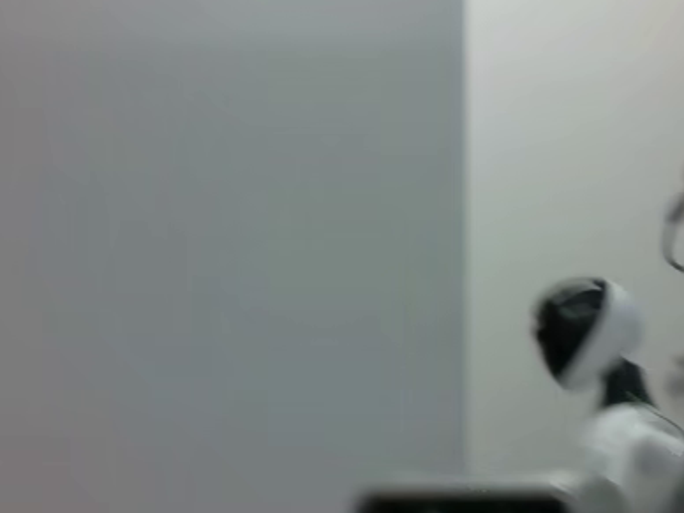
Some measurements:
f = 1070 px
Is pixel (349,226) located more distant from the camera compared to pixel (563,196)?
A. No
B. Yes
A
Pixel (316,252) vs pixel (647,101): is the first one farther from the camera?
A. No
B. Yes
A
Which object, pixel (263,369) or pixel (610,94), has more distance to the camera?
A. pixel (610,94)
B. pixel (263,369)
A
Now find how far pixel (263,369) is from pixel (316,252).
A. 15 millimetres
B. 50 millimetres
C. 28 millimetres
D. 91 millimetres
D
